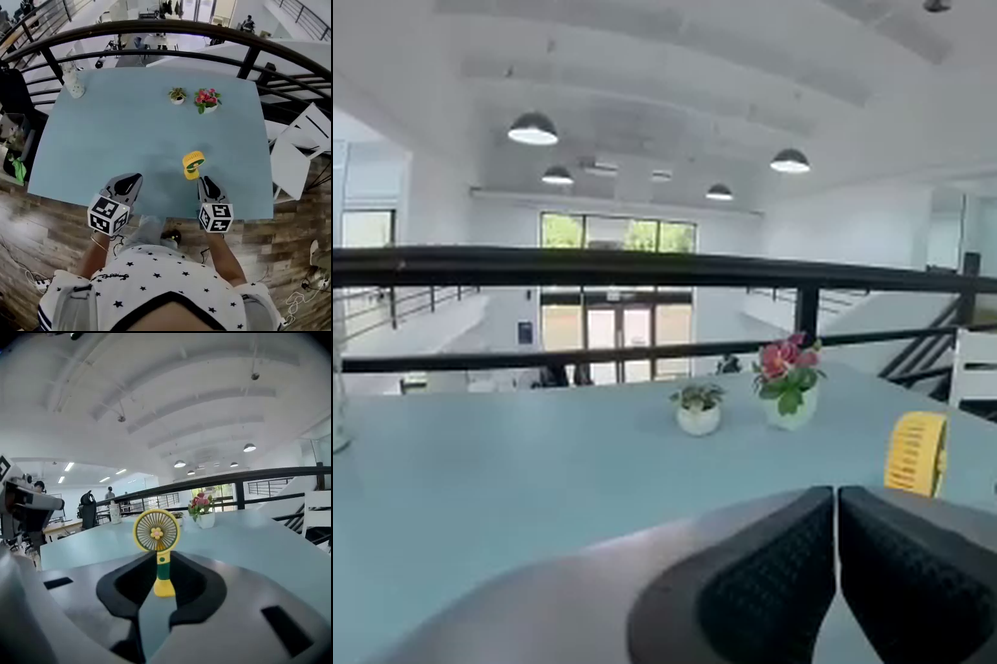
From the viewpoint, pixel (529,235) is farther than the fan at (916,450) by approximately 6.6 m.
Pixel (892,78) appears at a camera distance of 3.5 m.
From pixel (529,235) to the fan at (916,450) it is 7.3 m.
The camera sees pixel (644,450) at a depth of 0.5 m.
The camera sees pixel (721,171) at a depth of 7.0 m.
From where the picture was taken, pixel (911,63) is about 3.0 m away.
Of pixel (880,412) and pixel (534,238), the one in front from the camera's view is pixel (880,412).
